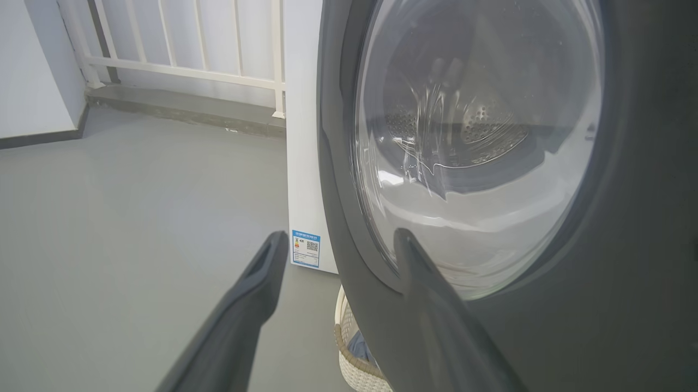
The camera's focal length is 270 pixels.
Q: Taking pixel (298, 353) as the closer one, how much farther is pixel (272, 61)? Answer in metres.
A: Approx. 0.630 metres.
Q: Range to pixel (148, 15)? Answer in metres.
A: Approx. 1.105 metres.
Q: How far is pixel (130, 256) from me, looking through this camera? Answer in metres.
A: Approx. 0.635 metres.
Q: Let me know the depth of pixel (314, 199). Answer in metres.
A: Approx. 0.532 metres.
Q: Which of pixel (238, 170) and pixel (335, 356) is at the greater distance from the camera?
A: Pixel (238, 170).
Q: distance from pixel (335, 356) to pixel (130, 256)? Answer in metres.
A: Approx. 0.536 metres.
